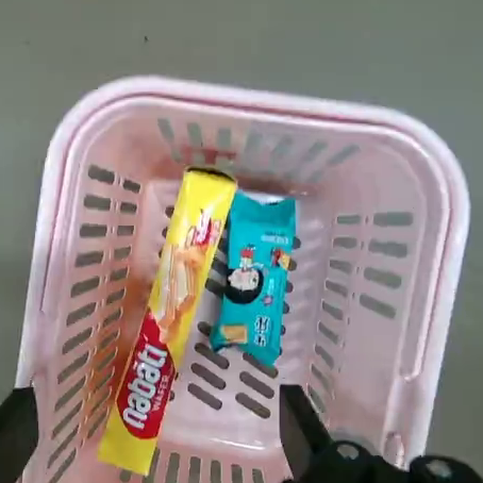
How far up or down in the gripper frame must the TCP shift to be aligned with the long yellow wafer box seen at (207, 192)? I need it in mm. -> It's 75 millimeters up.
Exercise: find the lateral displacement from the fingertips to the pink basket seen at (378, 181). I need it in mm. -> Should be 118 millimeters right.
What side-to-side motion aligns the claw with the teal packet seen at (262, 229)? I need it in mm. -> Something like 66 millimeters right.
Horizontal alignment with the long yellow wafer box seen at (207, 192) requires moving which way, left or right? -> Confirmed: right.
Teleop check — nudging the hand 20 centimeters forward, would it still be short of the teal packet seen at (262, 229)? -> Nope
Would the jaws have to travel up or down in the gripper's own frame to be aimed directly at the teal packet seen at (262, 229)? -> It's up.
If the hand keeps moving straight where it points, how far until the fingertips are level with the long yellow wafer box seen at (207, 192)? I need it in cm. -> It's 10.4 centimeters.
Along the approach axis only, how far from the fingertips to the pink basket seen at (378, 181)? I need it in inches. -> Around 3.5 inches forward.
